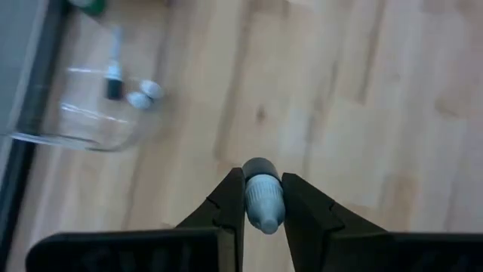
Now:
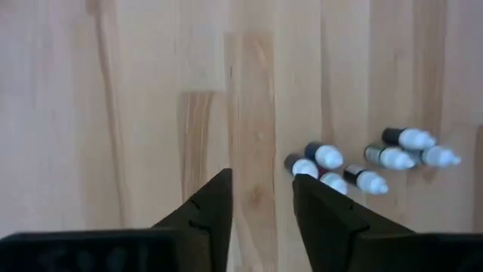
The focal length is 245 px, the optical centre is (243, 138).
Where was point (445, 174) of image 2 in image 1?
out of view
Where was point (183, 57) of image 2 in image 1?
[357, 183]
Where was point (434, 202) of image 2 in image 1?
out of view
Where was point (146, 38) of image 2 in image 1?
[338, 166]
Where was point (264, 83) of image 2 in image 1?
[406, 213]
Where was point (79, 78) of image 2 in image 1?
hidden
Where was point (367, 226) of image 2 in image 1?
on the gripper
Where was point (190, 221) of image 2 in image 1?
on the gripper
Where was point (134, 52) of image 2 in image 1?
[328, 172]
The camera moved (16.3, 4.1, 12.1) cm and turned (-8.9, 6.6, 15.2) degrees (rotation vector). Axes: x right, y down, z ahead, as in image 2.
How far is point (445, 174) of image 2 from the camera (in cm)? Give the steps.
In image 1: out of view, so can't triangulate
Estimated depth ≈ 24.6 cm
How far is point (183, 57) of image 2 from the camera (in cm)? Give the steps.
In image 1: (357, 183)
Lens distortion: small
Without the rotation = (357, 183) rotated by (8.9, -6.6, -15.2) degrees = (326, 118)
Shift in x = 326 - 183 = 143 px
Pixels from centre = 326 - 243 = 83 px
Depth = (focal length × move right - pixels from centre × move ahead) / shift = (245 × 16.3 - 83 × 12.1) / 143 = (3993.5 - 1004.3) / 143 = 2989.2 / 143 = 20.9 cm
